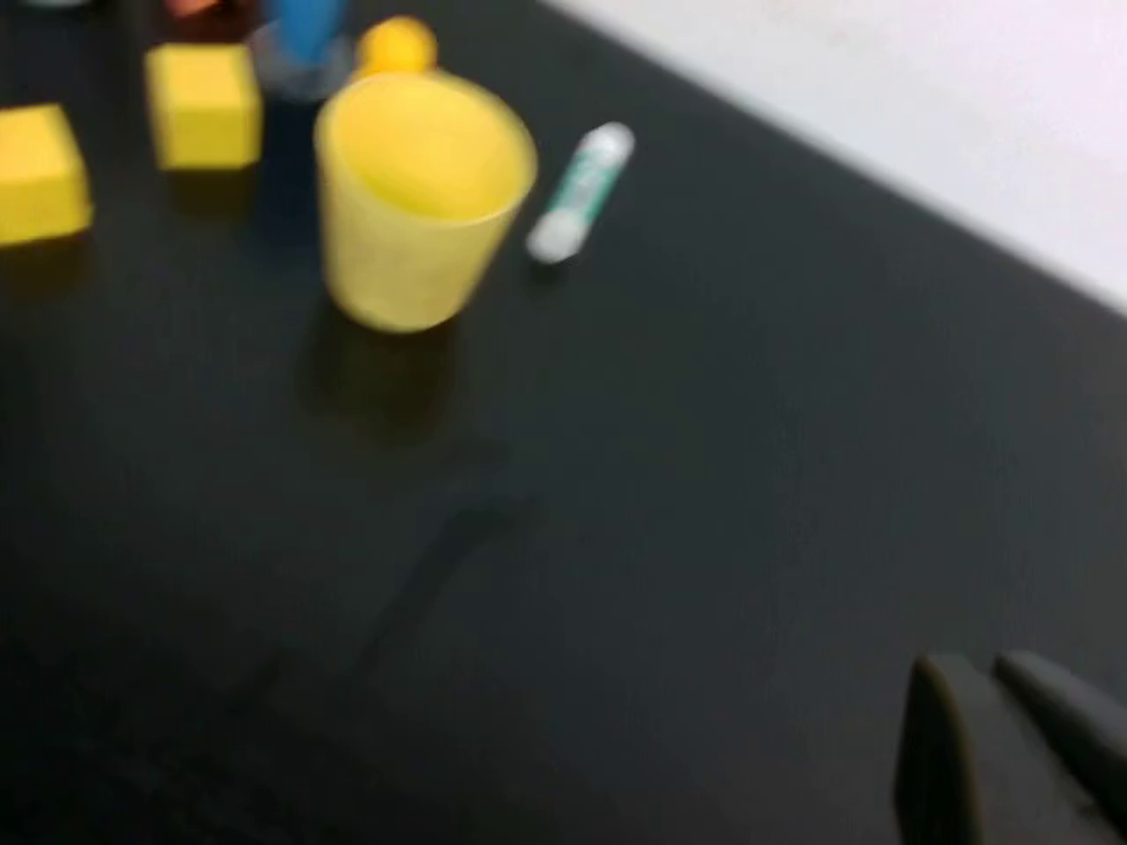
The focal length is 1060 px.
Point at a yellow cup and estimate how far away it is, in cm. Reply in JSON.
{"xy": [428, 159], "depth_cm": 45.3}
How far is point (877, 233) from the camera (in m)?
0.601
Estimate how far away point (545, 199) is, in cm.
53.4
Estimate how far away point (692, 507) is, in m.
0.463
